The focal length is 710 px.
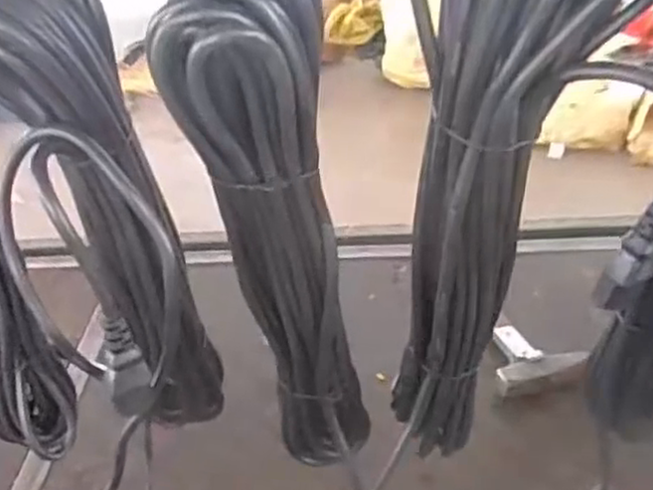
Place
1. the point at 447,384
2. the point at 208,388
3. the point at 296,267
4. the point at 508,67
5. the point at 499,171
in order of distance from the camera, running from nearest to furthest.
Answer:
the point at 508,67, the point at 499,171, the point at 296,267, the point at 447,384, the point at 208,388

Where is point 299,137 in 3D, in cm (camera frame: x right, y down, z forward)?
(-1.3, -5.1, 34.8)

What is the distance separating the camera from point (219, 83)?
0.33m

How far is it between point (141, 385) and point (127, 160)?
0.12 meters

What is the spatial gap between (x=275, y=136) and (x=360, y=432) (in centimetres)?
25.6

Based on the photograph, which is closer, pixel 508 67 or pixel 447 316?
pixel 508 67

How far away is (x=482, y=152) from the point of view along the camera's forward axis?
347mm

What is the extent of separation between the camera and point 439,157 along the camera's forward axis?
36.3 cm

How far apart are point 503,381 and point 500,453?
0.10m

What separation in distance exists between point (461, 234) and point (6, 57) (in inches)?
9.25

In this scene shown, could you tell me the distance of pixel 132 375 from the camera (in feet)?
1.27

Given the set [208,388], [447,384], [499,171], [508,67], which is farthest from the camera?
[208,388]

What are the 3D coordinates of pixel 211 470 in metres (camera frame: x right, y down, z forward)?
(-0.146, 0.286, 0.871)

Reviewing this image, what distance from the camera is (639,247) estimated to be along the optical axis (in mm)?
351

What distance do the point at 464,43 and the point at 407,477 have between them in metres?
0.64

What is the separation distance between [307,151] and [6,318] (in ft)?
0.80

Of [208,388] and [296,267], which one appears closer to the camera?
[296,267]

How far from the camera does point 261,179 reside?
363 millimetres

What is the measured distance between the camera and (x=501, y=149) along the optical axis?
344 millimetres

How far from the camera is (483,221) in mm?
372

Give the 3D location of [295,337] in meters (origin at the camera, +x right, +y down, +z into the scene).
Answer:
(-0.019, 0.057, 0.432)

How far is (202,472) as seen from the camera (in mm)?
865

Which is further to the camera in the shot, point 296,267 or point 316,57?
point 296,267
